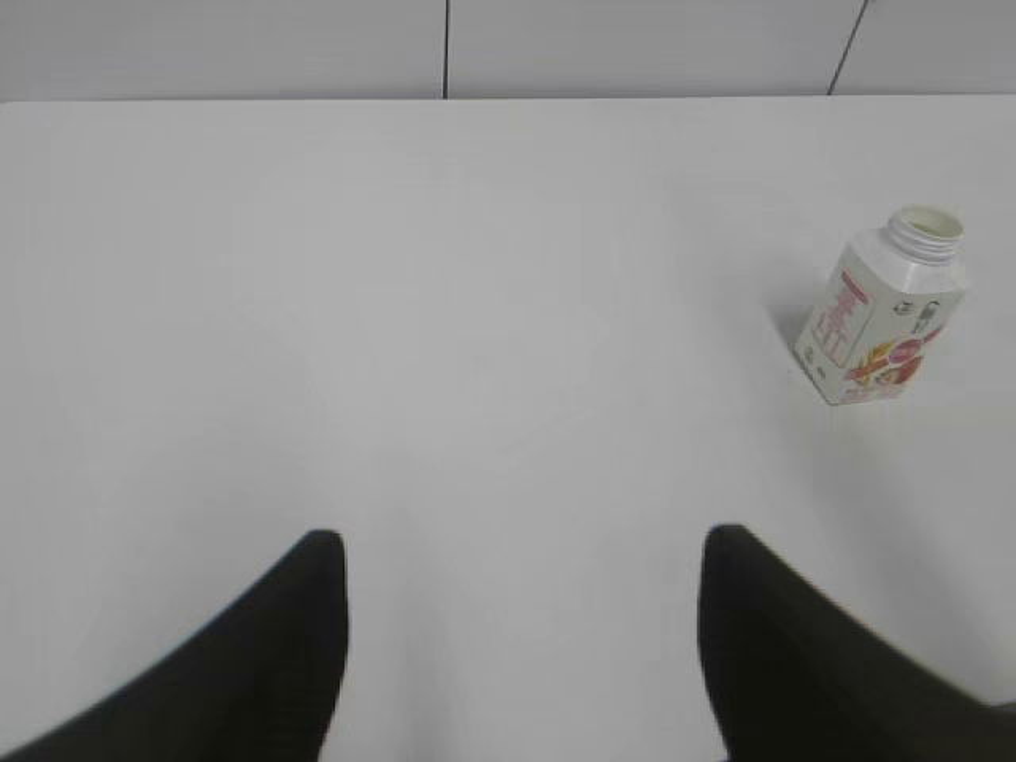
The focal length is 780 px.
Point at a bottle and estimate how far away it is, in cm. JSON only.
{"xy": [897, 284], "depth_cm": 37.8}
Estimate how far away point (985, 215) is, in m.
0.621
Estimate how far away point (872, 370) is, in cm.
42.8
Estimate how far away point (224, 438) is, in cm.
42.8
